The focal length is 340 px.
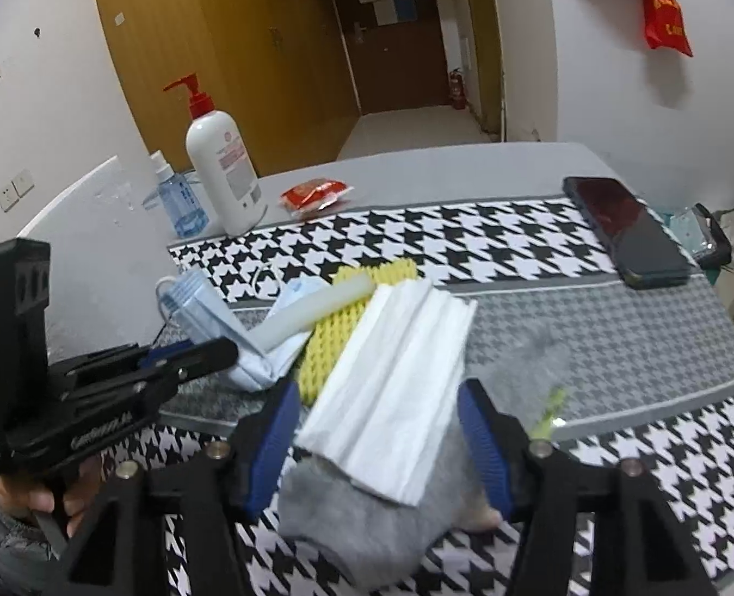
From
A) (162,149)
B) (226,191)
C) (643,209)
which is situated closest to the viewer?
(643,209)

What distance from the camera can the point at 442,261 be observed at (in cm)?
25.9

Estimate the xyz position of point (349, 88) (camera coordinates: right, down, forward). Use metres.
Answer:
(-0.204, -2.184, 2.992)

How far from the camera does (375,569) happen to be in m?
0.11

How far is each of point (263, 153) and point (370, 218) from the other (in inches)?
53.90

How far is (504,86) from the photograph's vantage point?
1509 millimetres

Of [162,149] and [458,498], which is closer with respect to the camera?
[458,498]

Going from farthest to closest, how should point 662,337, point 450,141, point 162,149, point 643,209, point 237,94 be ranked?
point 450,141, point 162,149, point 237,94, point 643,209, point 662,337

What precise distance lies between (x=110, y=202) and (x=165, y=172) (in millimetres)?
168

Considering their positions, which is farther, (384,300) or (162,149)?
(162,149)

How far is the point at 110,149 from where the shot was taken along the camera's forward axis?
1.07 metres

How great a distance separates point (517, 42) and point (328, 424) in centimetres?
171.1

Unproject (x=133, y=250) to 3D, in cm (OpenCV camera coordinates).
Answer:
(-20.8, -4.2, 24.2)

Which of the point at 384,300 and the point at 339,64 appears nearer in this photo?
the point at 384,300

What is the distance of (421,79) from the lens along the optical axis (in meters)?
3.00

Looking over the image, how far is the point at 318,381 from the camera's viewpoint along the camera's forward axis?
7.35 inches

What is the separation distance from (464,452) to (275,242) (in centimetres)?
27.6

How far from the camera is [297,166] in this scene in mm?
1816

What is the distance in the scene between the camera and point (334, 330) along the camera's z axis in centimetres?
20.8

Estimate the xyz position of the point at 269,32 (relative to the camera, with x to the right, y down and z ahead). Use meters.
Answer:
(-0.561, -1.477, 1.359)

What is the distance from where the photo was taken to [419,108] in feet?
10.67

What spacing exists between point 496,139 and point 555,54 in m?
1.55

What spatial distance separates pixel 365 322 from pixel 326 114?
260.8 centimetres
